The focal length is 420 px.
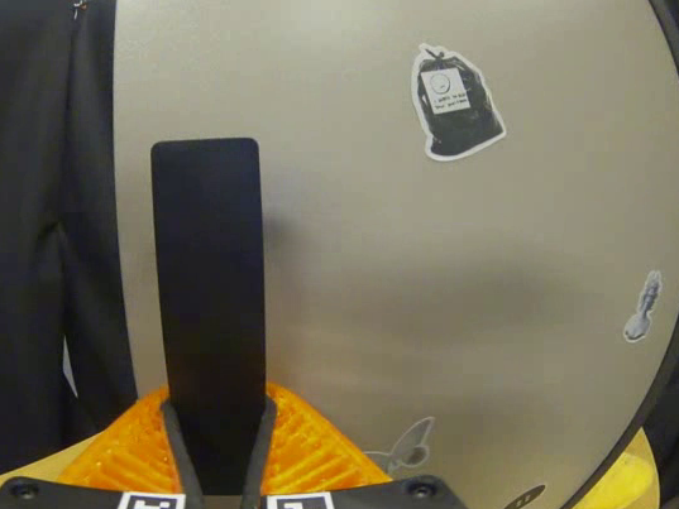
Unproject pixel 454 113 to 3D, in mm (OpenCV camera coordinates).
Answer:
(53, -65, 159)

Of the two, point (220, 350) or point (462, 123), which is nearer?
point (220, 350)

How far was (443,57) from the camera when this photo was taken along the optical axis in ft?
0.508

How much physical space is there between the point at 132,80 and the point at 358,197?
0.407ft

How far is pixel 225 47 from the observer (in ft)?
0.507

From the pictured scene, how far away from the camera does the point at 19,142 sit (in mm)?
471

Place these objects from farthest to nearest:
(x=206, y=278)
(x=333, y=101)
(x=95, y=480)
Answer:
(x=333, y=101) > (x=206, y=278) > (x=95, y=480)

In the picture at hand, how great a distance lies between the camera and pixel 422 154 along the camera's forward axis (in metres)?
0.162

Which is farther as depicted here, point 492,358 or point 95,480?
point 492,358

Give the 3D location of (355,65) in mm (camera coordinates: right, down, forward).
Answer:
(12, -90, 155)

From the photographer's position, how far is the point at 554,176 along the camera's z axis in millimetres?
163

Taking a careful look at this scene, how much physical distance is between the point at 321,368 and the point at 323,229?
71 mm

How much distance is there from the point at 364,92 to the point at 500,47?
73 mm

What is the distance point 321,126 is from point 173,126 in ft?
0.219

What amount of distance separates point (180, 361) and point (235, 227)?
0.055 metres

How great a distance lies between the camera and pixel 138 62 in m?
0.156

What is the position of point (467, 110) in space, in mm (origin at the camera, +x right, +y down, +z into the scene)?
(59, -66, 159)

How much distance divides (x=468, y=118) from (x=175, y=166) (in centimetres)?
12.2

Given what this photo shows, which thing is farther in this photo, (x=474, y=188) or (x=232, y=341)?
(x=474, y=188)

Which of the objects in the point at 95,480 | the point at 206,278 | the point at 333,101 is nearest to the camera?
the point at 95,480

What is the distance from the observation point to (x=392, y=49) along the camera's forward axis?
0.505 ft

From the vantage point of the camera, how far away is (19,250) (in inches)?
19.56

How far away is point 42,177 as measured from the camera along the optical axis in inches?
19.93
